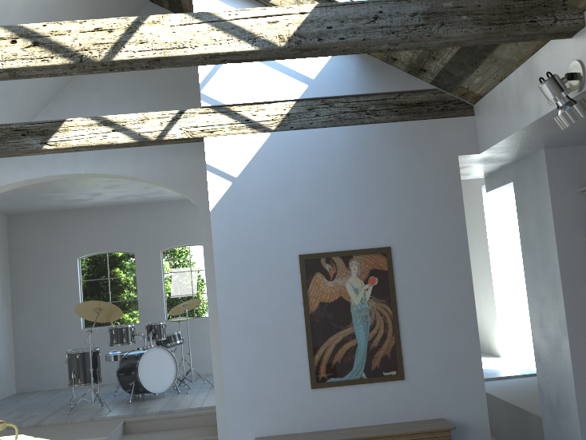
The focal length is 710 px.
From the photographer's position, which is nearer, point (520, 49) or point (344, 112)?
point (520, 49)

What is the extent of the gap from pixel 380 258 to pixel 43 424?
4.99m

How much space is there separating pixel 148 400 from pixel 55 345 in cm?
307

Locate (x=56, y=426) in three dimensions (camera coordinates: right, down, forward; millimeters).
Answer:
(-2760, 2401, 8257)

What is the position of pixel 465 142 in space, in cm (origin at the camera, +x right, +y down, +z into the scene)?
(140, -63, 576)

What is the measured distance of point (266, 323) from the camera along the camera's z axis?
5543 mm

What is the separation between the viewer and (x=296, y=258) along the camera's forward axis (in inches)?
221

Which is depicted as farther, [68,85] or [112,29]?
[68,85]

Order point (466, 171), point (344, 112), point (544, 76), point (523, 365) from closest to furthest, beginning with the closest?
1. point (544, 76)
2. point (344, 112)
3. point (466, 171)
4. point (523, 365)

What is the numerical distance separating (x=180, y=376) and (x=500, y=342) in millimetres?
5160

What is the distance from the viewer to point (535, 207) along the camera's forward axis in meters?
6.08

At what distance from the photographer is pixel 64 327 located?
11.7 m

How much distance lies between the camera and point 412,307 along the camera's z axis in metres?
5.61

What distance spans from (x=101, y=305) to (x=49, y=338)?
301 centimetres

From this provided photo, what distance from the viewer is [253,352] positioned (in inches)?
217

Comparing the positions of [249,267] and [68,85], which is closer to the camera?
[249,267]

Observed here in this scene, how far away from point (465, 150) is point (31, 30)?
3479mm

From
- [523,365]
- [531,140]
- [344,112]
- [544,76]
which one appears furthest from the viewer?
[523,365]

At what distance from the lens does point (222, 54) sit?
375 cm

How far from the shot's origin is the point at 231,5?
578cm

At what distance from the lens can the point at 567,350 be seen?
18.7 ft

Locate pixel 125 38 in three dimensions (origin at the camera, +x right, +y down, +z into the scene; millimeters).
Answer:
(-877, -950, 3703)

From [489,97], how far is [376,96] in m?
0.90
